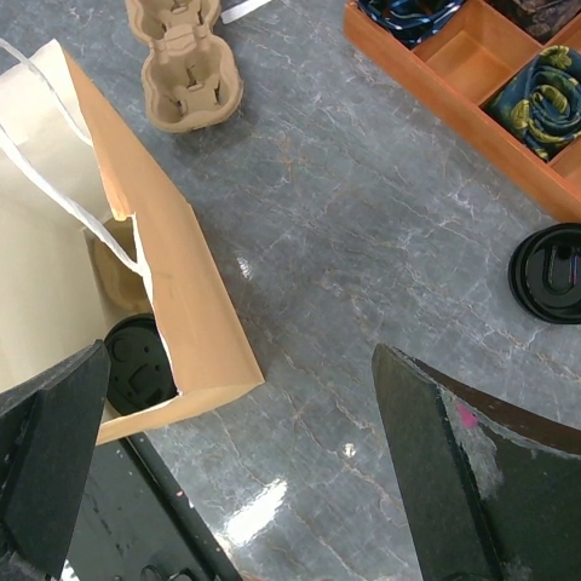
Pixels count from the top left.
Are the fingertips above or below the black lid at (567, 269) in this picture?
below

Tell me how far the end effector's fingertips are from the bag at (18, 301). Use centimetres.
24.3

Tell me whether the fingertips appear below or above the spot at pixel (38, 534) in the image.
above

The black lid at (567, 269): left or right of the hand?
right

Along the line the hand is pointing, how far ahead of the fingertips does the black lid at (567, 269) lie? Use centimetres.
21.0

